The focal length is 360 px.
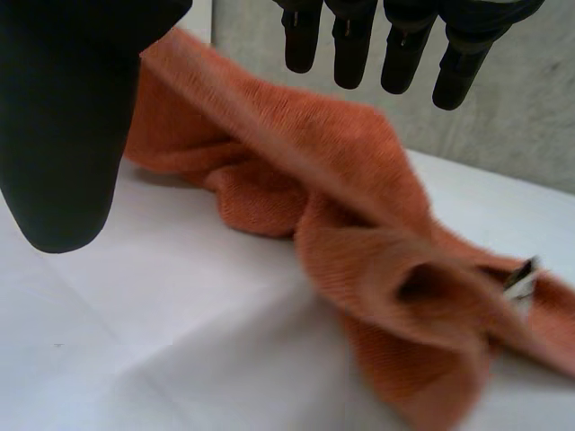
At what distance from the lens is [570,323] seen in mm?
245

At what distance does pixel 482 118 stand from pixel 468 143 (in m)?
0.040

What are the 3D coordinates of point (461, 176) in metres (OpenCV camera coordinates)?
(0.253, -0.052, 0.504)

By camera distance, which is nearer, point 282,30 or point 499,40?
point 499,40

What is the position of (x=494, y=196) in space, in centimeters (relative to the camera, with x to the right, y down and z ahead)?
(26.9, -2.1, 44.9)

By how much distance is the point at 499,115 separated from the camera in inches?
19.77

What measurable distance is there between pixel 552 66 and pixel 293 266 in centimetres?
44.1

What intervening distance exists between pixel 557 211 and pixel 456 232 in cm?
16.0

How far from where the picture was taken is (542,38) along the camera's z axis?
44.9 cm

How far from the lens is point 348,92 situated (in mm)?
642

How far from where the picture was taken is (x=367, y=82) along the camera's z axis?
611 millimetres

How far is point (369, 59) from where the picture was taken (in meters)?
0.598

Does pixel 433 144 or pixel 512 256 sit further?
pixel 433 144

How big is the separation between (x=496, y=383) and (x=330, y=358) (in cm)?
9.7

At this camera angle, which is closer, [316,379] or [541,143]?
[316,379]

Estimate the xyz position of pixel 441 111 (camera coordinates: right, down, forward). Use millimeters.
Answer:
(246, -158, 550)

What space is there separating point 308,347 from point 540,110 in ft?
1.529

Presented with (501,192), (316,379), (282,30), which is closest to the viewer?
(316,379)

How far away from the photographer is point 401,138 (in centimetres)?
60.3

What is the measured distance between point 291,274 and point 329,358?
0.254 ft

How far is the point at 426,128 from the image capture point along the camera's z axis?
1.873 ft

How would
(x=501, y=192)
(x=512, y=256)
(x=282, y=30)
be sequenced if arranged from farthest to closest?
(x=282, y=30) > (x=501, y=192) > (x=512, y=256)

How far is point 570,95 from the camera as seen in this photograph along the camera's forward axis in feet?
1.467
